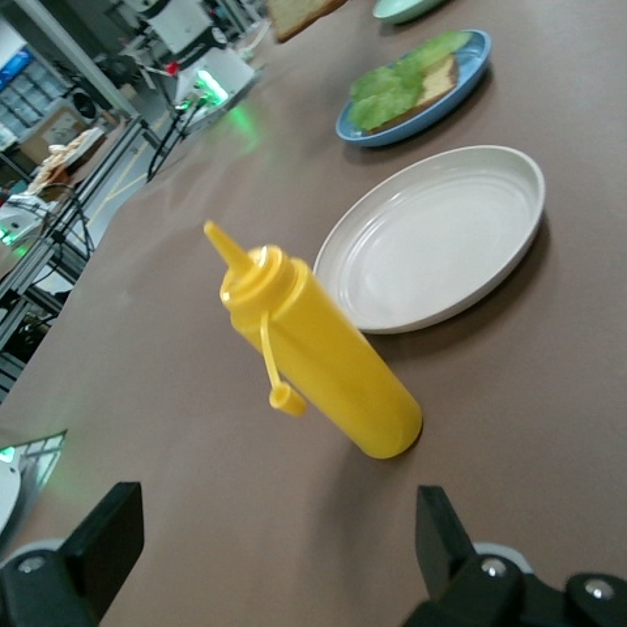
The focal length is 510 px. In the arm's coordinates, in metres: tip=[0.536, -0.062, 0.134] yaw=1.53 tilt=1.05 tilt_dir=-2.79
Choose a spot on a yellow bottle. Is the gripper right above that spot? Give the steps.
Yellow bottle: pixel (280, 307)
Where the gripper would land: (451, 606)
Offset right in the picture ≈ -0.001 m
Offset up in the picture ≈ 0.087 m
Picture right, in the arm's axes = (cos(yaw), sin(yaw)) = (cos(1.53), sin(1.53)) = (0.041, 0.999)
Picture up, in the arm's axes = (-sin(yaw), cos(yaw)) = (-0.999, 0.041)
Move = offset right × picture right + offset up × picture up = -0.001 × (0.041, 0.999) + 0.087 × (-0.999, 0.041) = (-0.087, 0.003) m
New position = tip + move = (0.536, -0.062) + (-0.087, 0.003) = (0.449, -0.059) m
Length of the move = √((-0.087)² + 0.003²) = 0.087 m
Lined up (within 0.02 m)? 0.087 ≥ 0.02, so no
